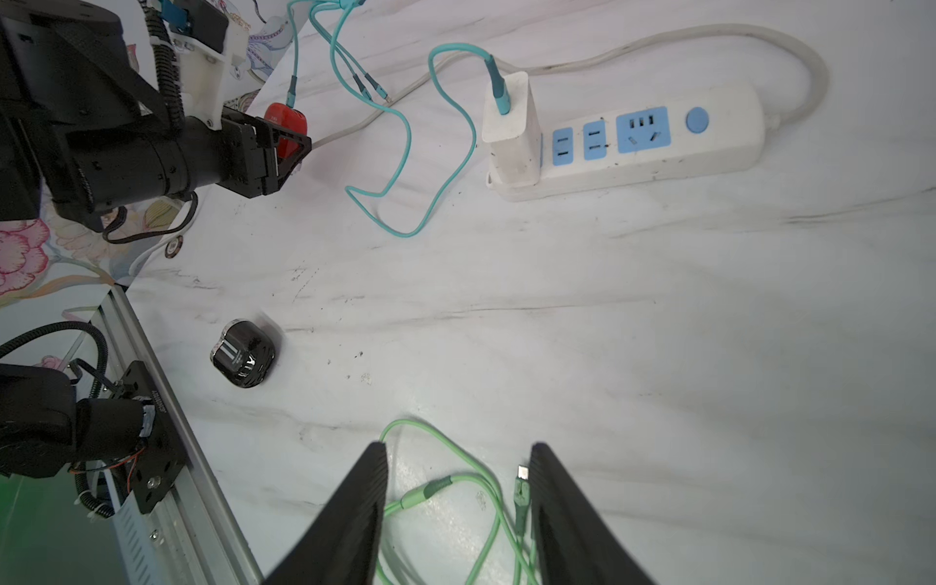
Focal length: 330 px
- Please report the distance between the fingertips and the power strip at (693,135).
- 25.8 cm
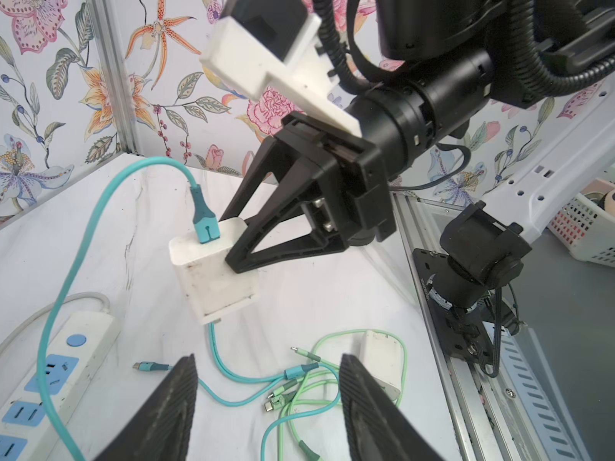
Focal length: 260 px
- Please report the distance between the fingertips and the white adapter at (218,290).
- 8.3 cm
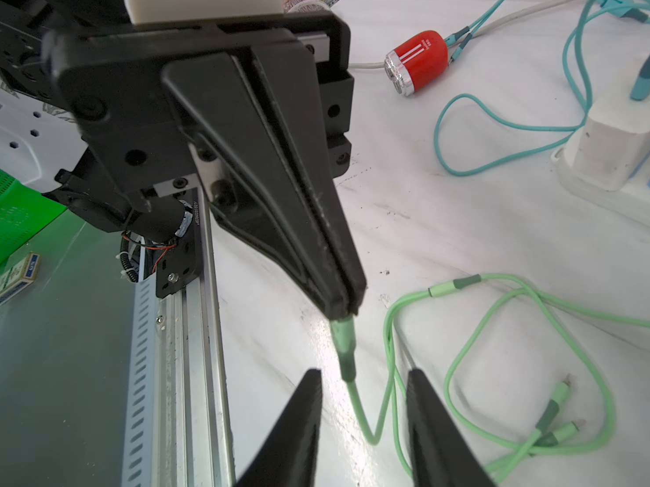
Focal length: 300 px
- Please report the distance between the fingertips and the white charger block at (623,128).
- 18.7 cm
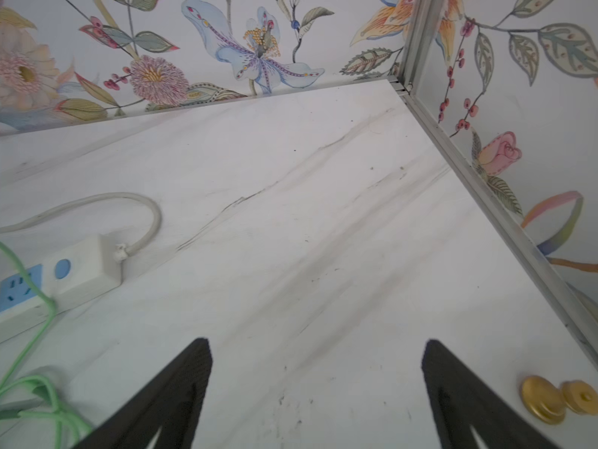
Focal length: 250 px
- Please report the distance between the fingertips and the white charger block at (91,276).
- 25.5 cm
